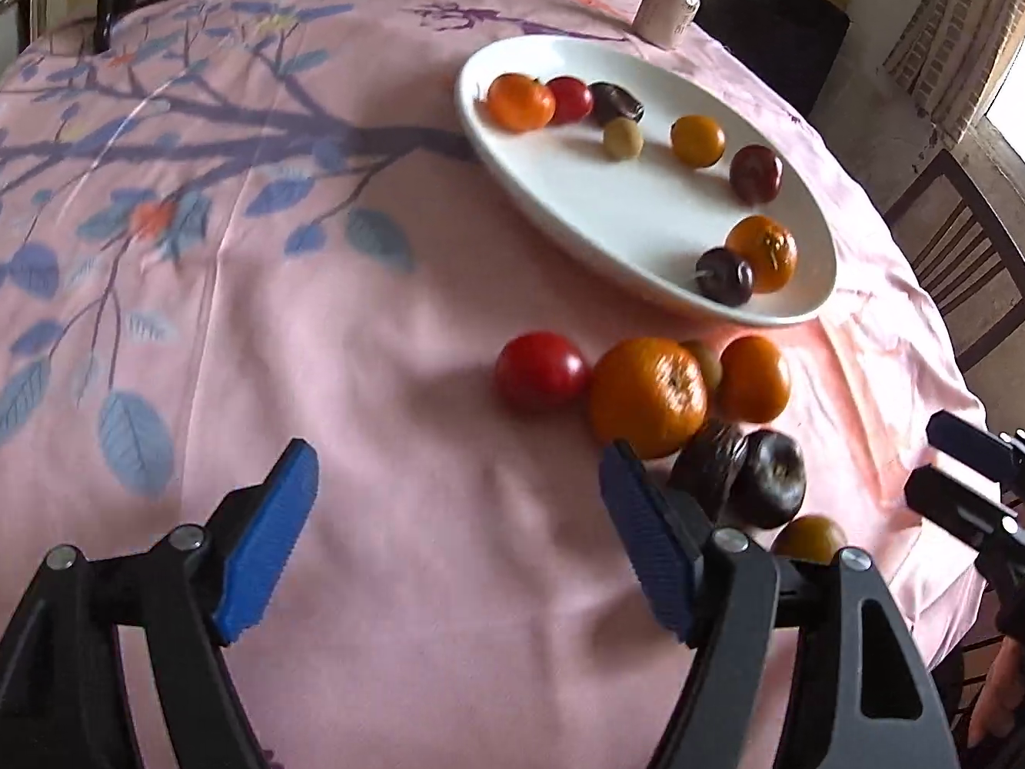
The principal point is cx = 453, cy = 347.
**Question:** Determine the 3D coordinates of the tangerine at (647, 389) in the camera frame, defined as x forward, y right, z up, and express them in centimeters.
**Answer:** (14.5, 6.2, -2.3)

